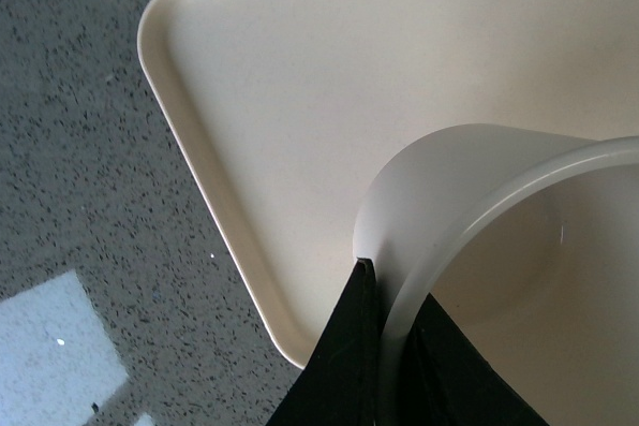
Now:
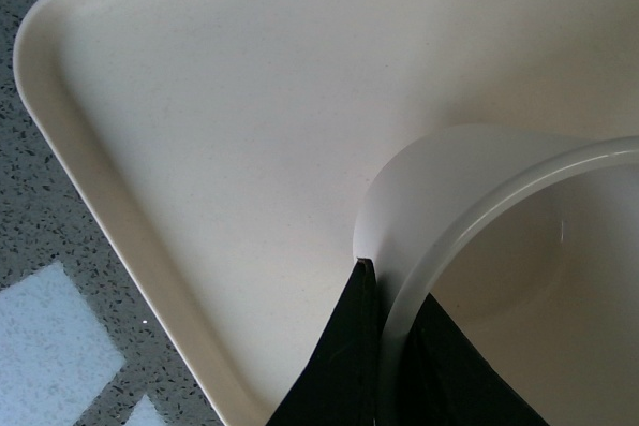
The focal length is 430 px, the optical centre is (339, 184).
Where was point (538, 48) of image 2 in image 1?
[546, 44]
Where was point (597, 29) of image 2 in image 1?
[593, 30]
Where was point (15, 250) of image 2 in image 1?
[118, 186]
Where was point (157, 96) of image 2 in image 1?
[241, 67]
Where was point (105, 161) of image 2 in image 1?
[197, 117]
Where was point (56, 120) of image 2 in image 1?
[163, 81]
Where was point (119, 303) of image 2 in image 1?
[197, 234]
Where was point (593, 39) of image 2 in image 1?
[590, 38]
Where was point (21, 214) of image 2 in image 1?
[126, 157]
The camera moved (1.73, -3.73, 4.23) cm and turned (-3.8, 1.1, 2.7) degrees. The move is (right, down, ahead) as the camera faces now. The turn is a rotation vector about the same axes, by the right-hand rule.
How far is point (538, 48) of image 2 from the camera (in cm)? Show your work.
In image 1: (546, 44)
Lens distortion: small
Corrected for the turn = (546, 44) rotated by (3.8, -1.1, -2.7) degrees = (533, 3)
Parallax in y = 3 - 48 = -45 px
Pixels from centre = 3 - 184 = -181 px
Depth = (focal length * move down - pixels from centre * move ahead) / parallax = (430 * (-3.73) - (-181) * 4.23) / (-45) = (-1603.9 - (-765.63)) / (-45) = -838.27 / (-45) = 18.6 cm
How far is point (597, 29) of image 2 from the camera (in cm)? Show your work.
In image 1: (593, 30)
Lens distortion: small
Corrected for the turn = (593, 30) rotated by (3.8, -1.1, -2.7) degrees = (580, -13)
Parallax in y = -13 - 29 = -42 px
Pixels from centre = -13 - 184 = -197 px
Depth = (focal length * move down - pixels from centre * move ahead) / parallax = (430 * (-3.73) - (-197) * 4.23) / (-42) = (-1603.9 - (-833.31)) / (-42) = -770.59 / (-42) = 18.3 cm
